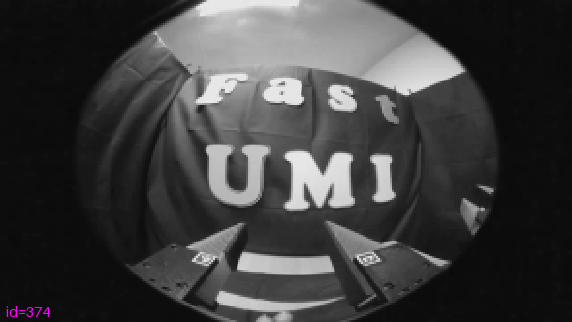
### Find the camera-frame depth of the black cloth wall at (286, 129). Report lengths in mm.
616 millimetres, roughly.

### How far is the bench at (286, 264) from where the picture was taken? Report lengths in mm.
Roughly 537 millimetres.

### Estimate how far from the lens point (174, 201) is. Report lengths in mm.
The camera is 573 millimetres from point (174, 201).

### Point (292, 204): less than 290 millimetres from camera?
No

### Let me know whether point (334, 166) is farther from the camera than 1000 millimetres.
No

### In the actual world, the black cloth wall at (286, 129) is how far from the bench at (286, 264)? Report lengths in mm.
Roughly 728 millimetres in a straight line.

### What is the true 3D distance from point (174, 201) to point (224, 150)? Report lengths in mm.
The distance is about 444 millimetres.

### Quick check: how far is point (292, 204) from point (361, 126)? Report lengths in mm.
My estimate is 550 millimetres.

